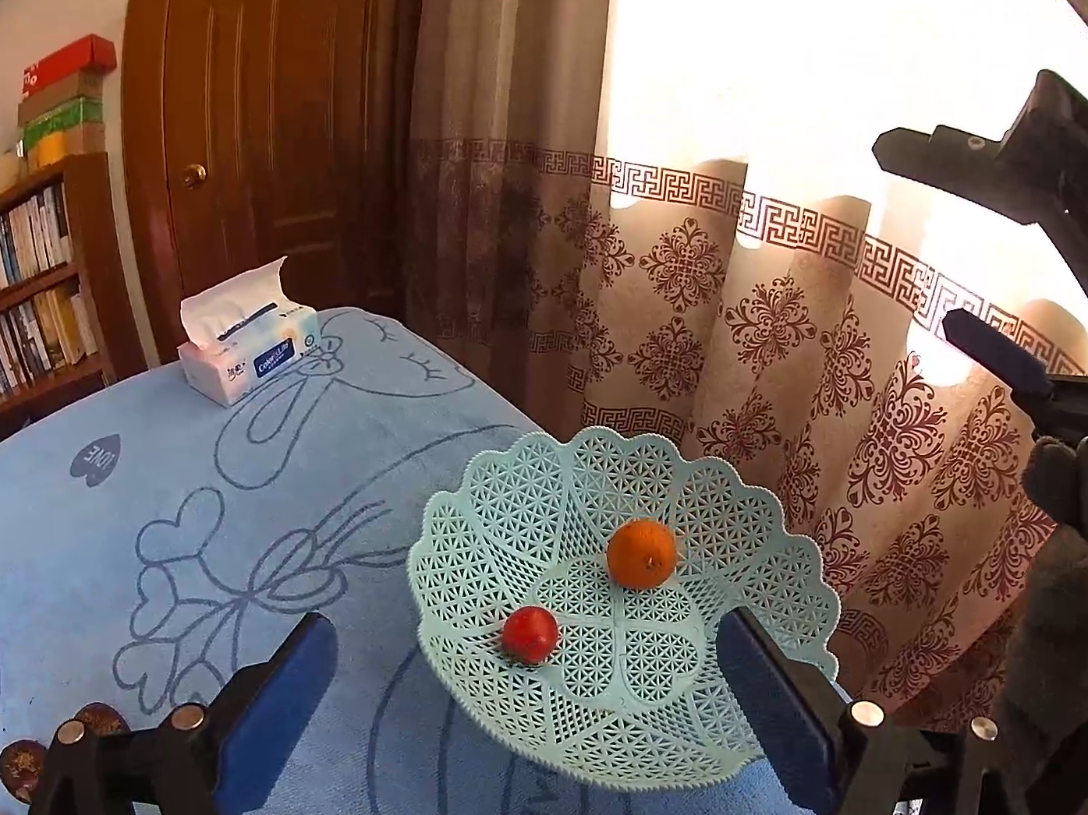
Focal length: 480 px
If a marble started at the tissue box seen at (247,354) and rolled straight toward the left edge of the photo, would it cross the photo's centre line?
No

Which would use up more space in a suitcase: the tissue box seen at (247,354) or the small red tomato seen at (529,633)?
The tissue box

